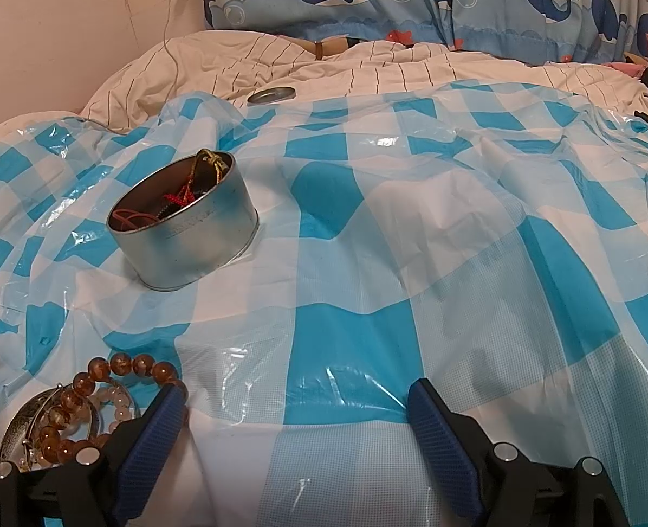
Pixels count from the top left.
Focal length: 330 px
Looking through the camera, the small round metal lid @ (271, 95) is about twenty-five inches away.
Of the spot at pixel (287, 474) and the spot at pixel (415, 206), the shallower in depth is the spot at pixel (287, 474).
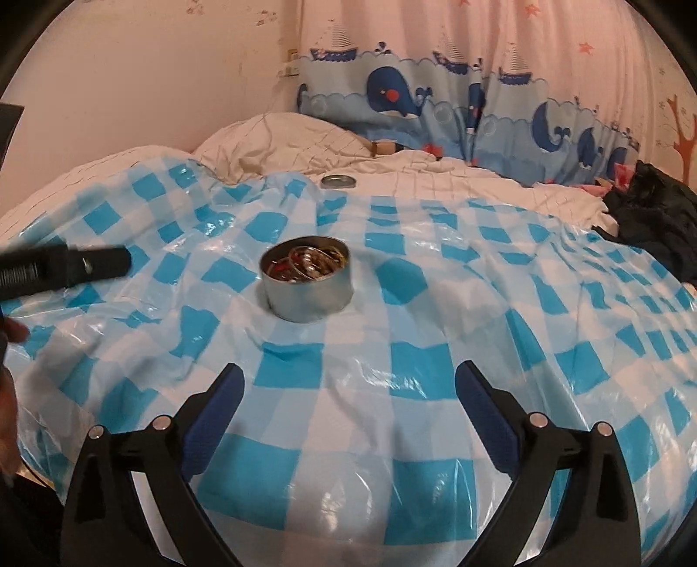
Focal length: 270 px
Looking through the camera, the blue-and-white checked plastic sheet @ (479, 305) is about eight inches away.
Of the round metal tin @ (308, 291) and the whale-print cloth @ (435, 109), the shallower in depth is the round metal tin.
